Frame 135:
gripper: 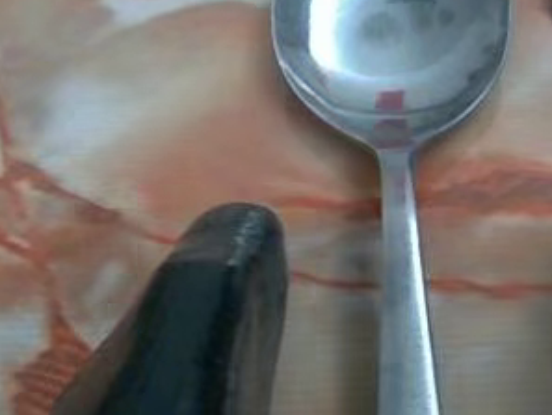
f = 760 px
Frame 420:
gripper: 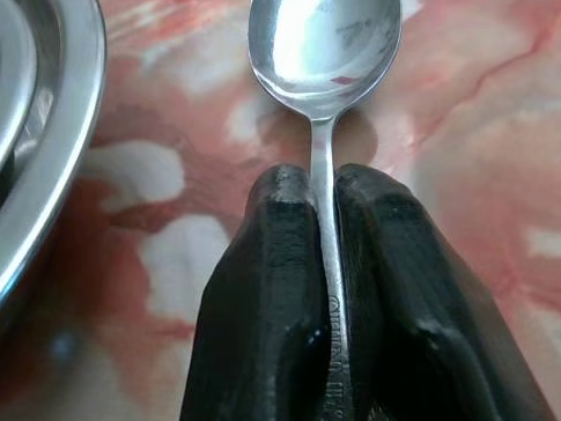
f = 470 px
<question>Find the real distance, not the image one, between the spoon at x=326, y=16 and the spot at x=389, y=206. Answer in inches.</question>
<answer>About 2.9 inches apart.</answer>
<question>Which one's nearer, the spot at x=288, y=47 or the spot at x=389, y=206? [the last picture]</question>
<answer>The spot at x=389, y=206 is in front.</answer>
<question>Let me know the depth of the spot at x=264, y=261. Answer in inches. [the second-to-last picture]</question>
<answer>Roughly 3.8 inches.</answer>
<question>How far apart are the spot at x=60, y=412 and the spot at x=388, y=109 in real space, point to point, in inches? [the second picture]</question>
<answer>Somewhere around 4.0 inches.</answer>
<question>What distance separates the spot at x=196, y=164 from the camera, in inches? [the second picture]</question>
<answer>4.7 inches or so.</answer>
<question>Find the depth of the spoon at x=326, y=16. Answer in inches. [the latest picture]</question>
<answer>It's about 5.0 inches away.</answer>
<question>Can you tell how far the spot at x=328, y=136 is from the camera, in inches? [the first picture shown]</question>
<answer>5.0 inches or so.</answer>
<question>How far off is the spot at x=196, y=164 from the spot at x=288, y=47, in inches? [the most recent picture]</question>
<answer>approx 1.6 inches</answer>
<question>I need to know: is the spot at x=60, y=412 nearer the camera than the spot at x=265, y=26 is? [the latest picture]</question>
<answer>Yes</answer>
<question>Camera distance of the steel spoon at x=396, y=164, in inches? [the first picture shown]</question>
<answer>It's roughly 4.5 inches from the lens.</answer>
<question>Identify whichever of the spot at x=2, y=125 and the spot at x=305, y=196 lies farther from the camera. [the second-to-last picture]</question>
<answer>The spot at x=2, y=125 is more distant.</answer>
